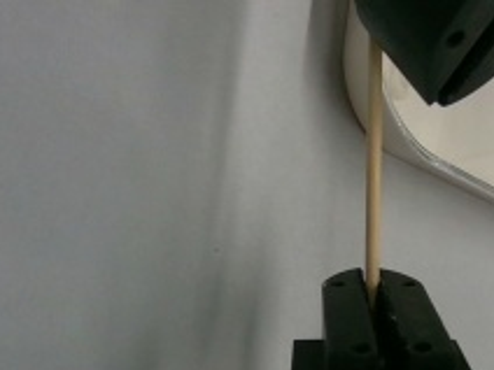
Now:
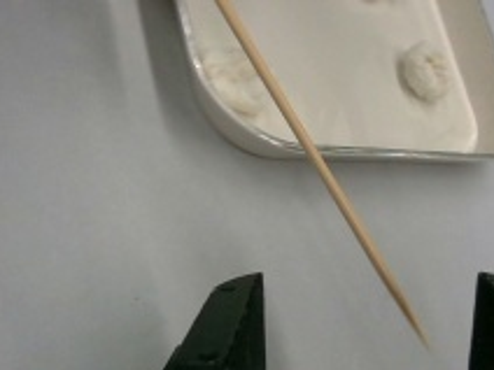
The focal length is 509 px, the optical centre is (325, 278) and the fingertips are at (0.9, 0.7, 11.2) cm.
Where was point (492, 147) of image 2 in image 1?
out of view
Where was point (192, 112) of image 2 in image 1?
[331, 68]
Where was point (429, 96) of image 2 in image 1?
out of view
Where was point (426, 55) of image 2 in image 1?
out of view
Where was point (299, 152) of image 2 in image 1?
[425, 161]
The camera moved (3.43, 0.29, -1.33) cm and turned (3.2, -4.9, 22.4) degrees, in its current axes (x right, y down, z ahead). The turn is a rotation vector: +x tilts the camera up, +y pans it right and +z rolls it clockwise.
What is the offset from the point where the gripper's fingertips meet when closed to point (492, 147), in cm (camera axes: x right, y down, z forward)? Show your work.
Match in image 1: out of view, so can't triangulate
Depth: about 21.8 cm
Right of the camera = (x - centre x) * depth / focal length = (492 - 325) * 21.8 / 509 = 7.2 cm
Down from the camera = (y - centre y) * depth / focal length = (147 - 278) * 21.8 / 509 = -5.6 cm
Offset = (right, down, depth) - fingertips = (7.2, -5.6, 21.8) - (0.9, 0.7, 11.2) = (6.3, -6.3, 10.6) cm
Between the fingers? no
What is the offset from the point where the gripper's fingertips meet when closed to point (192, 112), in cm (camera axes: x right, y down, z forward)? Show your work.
Match in image 1: (331, 68)
Lens distortion: small
Corrected for the turn = (331, 68) rotated by (-3.2, 4.9, -22.4) degrees = (300, 105)
Parallax in x = 300 - 192 = 108 px
Pixels from centre = 300 - 325 = -25 px
Depth = (focal length * move right - pixels from centre * move ahead) / parallax = (509 * 3.43 - (-25) * (-1.33)) / 108 = (1745.87 - 33.25) / 108 = 1712.62 / 108 = 15.9 cm
Right of the camera = (x - centre x) * depth / focal length = (192 - 325) * 15.9 / 509 = -4.2 cm
Down from the camera = (y - centre y) * depth / focal length = (112 - 278) * 15.9 / 509 = -5.2 cm
Offset = (right, down, depth) - fingertips = (-4.2, -5.2, 15.9) - (0.9, 0.7, 11.2) = (-5.1, -5.9, 4.7) cm
Between the fingers? no
